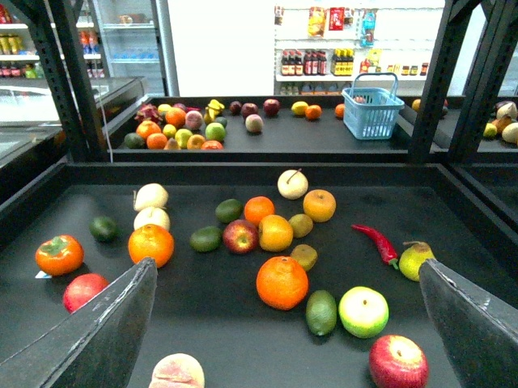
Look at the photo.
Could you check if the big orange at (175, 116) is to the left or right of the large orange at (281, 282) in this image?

left

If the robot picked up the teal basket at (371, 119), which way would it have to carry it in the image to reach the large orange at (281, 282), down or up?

down

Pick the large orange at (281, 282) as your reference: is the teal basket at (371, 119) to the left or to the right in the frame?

right

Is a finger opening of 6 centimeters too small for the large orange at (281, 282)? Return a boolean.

true

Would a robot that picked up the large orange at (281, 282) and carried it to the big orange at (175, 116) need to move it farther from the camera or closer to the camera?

farther

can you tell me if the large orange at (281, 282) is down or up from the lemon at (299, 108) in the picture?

down

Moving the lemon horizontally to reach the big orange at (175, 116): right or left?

left

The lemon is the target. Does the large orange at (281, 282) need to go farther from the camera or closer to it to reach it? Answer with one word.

farther

